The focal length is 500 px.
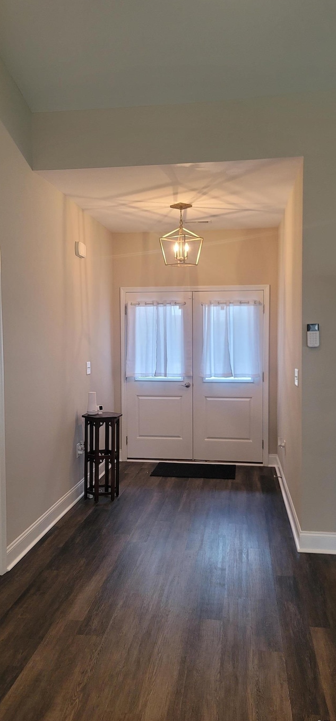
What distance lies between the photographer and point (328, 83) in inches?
123

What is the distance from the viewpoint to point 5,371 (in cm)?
304

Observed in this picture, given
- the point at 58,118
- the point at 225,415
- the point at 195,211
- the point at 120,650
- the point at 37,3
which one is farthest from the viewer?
the point at 225,415

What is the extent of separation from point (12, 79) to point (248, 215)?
2.44 m

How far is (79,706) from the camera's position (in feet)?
6.39

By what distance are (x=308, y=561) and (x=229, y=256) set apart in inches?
132

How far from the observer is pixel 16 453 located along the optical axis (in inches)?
127

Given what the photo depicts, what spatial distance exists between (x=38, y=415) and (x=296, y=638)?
217 centimetres

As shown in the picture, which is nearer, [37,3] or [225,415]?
[37,3]

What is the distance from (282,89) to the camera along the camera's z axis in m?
3.18

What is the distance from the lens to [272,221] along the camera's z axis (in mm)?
5056

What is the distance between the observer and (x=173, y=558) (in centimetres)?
325

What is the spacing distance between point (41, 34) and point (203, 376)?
11.6 feet

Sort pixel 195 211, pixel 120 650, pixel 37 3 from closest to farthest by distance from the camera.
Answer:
1. pixel 120 650
2. pixel 37 3
3. pixel 195 211

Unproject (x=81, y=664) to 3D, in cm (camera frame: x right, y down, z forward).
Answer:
(-38, 134, 220)

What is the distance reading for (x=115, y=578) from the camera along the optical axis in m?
2.97

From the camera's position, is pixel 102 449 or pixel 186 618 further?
pixel 102 449

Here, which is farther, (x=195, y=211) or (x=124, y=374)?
(x=124, y=374)

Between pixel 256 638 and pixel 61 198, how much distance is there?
338 cm

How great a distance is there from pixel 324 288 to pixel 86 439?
2.39 m

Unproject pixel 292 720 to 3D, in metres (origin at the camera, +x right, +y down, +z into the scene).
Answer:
(0.47, 1.35, 1.87)

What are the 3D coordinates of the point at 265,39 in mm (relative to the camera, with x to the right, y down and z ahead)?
(564, -1854, 2876)

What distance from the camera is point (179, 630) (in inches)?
96.9
